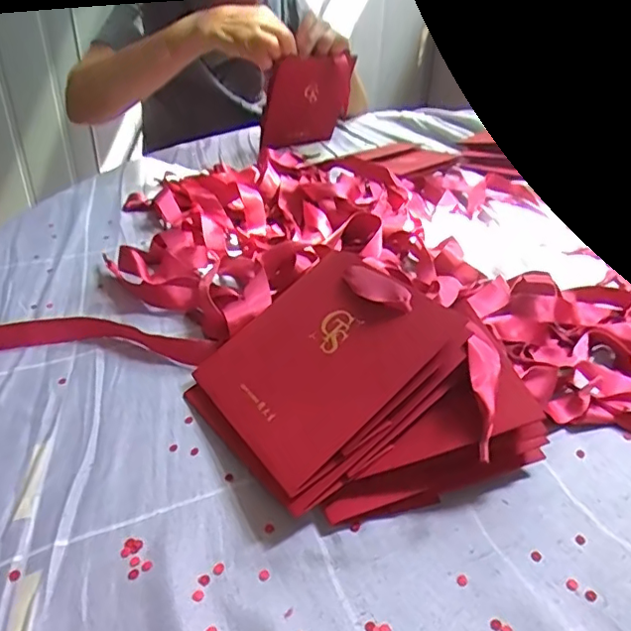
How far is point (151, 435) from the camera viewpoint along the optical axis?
0.364 m

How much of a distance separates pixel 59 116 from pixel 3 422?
1244mm

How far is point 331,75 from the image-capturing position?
0.872m

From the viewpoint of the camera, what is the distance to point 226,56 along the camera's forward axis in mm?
1039

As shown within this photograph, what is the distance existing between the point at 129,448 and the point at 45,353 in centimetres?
12.4

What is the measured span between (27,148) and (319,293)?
134.2cm

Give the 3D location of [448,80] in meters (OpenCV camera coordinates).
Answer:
(0.478, -0.840, 2.032)

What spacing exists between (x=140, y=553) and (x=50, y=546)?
47 millimetres

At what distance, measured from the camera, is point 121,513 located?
1.029 feet

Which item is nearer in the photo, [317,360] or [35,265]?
[317,360]

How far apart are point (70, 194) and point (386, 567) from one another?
599 millimetres

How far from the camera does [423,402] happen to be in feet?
1.083

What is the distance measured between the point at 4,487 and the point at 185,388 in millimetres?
125

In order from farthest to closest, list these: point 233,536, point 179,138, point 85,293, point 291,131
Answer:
point 179,138 > point 291,131 > point 85,293 > point 233,536

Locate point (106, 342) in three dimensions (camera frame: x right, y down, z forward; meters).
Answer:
(-0.165, 0.022, 0.449)

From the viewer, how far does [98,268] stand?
54.8 centimetres

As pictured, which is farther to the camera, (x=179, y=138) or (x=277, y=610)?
(x=179, y=138)

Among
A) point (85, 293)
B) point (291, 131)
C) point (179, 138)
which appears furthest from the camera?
point (179, 138)

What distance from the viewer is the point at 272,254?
50.7cm

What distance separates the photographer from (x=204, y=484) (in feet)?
1.094

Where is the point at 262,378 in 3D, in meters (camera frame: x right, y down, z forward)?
(-0.034, 0.041, 0.366)

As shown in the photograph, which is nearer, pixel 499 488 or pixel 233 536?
pixel 233 536

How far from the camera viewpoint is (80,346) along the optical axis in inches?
17.33
